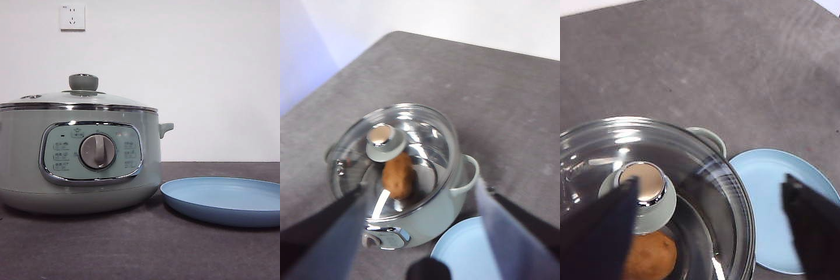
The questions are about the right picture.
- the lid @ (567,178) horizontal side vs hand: Left.
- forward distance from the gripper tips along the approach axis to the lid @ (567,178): 9.1 inches.
